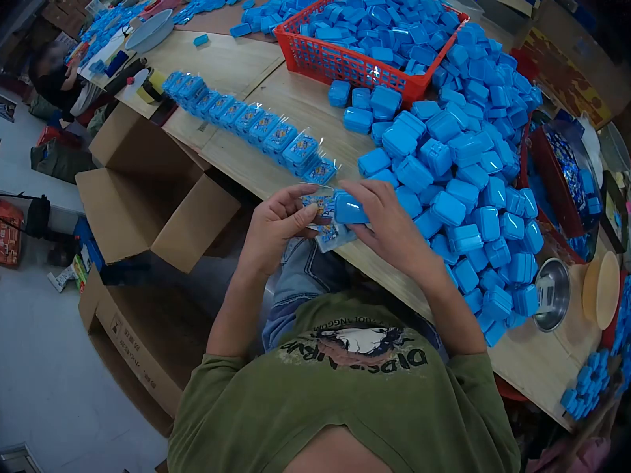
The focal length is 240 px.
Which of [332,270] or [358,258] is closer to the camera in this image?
[358,258]

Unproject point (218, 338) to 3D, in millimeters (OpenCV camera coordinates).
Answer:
(-148, 157, 328)

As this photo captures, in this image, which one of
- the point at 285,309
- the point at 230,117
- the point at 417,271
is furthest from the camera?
the point at 285,309

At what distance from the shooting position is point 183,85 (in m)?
0.40

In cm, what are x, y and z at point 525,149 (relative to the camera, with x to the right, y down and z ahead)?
(46.3, -19.3, 35.2)

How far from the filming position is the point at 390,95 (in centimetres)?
39.5

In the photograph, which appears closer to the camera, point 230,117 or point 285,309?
point 230,117

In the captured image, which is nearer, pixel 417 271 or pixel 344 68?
pixel 417 271

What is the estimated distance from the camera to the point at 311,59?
1.492ft

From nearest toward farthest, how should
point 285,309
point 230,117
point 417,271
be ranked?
point 417,271, point 230,117, point 285,309

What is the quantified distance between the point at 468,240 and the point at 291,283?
0.37 metres

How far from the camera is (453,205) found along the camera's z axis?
0.35 meters

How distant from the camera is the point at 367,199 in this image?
26.6 centimetres

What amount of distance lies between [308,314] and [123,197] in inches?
35.55

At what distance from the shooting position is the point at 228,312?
0.32 m

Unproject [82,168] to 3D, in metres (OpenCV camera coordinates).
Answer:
(-2.163, -0.670, 1.387)

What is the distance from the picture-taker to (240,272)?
295 millimetres

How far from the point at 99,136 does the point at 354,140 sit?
1.18m

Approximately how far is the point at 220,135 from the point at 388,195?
1.453ft

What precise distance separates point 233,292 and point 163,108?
2.124ft

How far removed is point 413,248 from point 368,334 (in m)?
0.14

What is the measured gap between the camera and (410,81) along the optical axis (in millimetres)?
347

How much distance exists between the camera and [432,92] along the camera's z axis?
44.7cm
